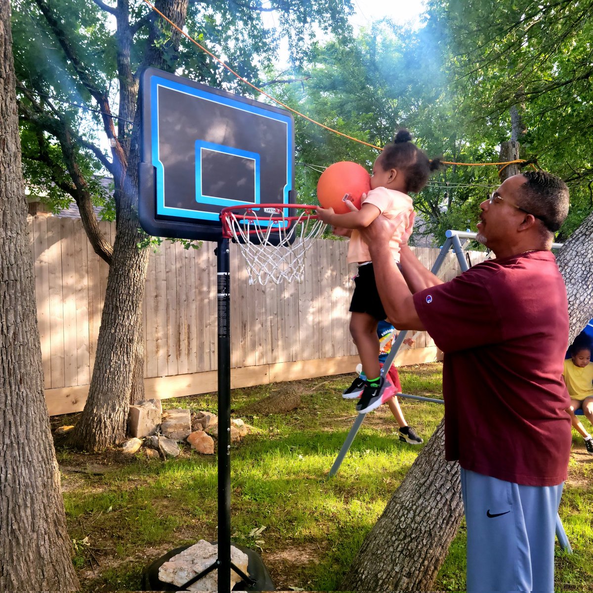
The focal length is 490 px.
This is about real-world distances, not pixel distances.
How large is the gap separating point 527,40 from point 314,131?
400 cm

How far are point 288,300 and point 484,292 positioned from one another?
678 cm

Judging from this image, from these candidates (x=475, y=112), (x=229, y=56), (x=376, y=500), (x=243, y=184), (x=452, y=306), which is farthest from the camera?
(x=475, y=112)

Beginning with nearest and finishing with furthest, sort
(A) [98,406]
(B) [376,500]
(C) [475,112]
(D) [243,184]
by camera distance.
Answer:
(D) [243,184] → (B) [376,500] → (A) [98,406] → (C) [475,112]

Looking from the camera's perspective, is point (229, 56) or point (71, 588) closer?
point (71, 588)

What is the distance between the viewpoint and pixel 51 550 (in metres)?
2.59

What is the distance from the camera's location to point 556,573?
3.18 meters

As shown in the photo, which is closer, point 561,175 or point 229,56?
point 229,56

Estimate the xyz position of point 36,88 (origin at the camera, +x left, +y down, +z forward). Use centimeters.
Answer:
(286, -228, 536)

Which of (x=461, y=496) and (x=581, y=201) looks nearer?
(x=461, y=496)

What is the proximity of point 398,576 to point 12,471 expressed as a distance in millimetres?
2127

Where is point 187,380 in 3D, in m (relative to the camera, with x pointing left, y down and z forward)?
(1.58, 1.21, 7.05)

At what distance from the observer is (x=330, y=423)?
6379mm

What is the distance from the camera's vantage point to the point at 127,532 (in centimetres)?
360

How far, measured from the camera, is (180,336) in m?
6.98

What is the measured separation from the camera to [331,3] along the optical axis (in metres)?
6.82

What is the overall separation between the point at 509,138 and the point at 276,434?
1473 centimetres

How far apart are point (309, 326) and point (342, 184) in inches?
246

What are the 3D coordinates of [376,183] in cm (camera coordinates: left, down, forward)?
(-42, -59, 254)

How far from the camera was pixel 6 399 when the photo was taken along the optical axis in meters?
2.48

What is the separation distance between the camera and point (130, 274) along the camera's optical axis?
5.34 m

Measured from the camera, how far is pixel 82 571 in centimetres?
314

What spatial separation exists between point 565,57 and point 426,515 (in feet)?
33.7
